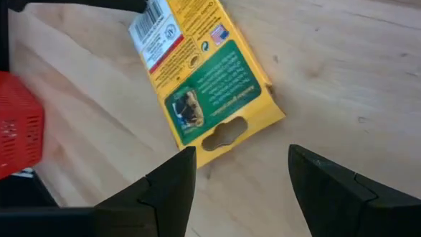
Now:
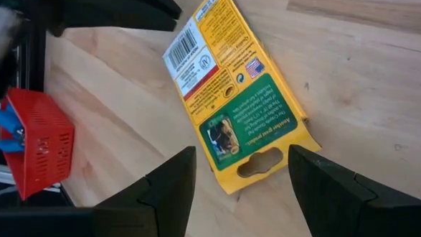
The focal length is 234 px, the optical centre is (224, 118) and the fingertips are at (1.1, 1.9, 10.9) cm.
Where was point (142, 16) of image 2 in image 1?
out of view
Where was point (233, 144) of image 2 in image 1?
[198, 116]
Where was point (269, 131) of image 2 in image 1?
[233, 100]
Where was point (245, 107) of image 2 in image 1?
[210, 76]
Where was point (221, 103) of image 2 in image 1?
[187, 74]
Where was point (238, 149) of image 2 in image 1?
[203, 121]
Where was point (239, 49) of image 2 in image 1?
[204, 16]
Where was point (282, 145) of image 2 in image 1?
[246, 114]
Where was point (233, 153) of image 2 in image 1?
[198, 125]
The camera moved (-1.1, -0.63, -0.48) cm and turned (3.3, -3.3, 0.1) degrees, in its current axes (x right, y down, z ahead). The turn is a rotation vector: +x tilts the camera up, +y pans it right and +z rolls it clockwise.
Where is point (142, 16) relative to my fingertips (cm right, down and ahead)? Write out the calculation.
In image 1: out of view, so can't triangulate
Depth by eye ≈ 14.0 cm
Right of the camera = (x − centre x) × depth ÷ focal length = (142 − 224) × 14.0 ÷ 234 = -4.9 cm
Down from the camera = (y − centre y) × depth ÷ focal length = (16 − 118) × 14.0 ÷ 234 = -6.1 cm
From the fingertips = (right, down, depth) − fingertips = (-4.9, -6.1, 14.0) − (1.1, 1.9, 10.9) = (-6.0, -8.0, 3.1) cm
Is that point where the fingertips would close? no
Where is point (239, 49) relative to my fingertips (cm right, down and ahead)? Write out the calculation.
In image 1: (204, 16)
Lens distortion: small
Corrected for the turn = (204, 16) rotated by (-3.3, 3.3, -0.1) degrees = (218, 32)
Parallax in x = 218 − 239 = -21 px
Pixels from centre = 218 − 224 = -6 px
Depth = (focal length × move right − pixels from centre × move ahead) ÷ parallax = (234 × (-1.1) − (-6) × (-0.48)) ÷ (-21) = (-257.4 − 2.88) ÷ (-21) = -260.28 ÷ (-21) = 12.4 cm
Right of the camera = (x − centre x) × depth ÷ focal length = (239 − 224) × 12.4 ÷ 234 = 0.8 cm
Down from the camera = (y − centre y) × depth ÷ focal length = (49 − 118) × 12.4 ÷ 234 = -3.7 cm
From the fingertips = (right, down, depth) − fingertips = (0.8, -3.7, 12.4) − (1.1, 1.9, 10.9) = (-0.3, -5.6, 1.5) cm
Is that point where the fingertips would close? no
